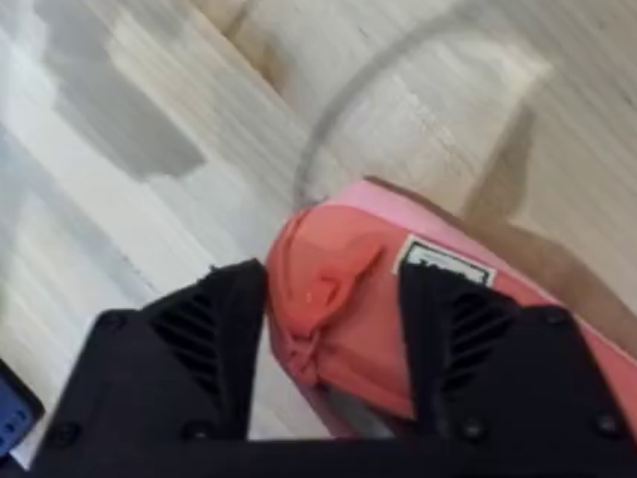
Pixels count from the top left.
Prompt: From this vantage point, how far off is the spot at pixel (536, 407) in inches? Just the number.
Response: 4.4

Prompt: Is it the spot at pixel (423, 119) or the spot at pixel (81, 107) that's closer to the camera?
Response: spot at pixel (423, 119)

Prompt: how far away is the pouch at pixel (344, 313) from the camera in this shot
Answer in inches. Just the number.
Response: 8.1

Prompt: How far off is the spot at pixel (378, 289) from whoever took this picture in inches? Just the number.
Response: 8.3

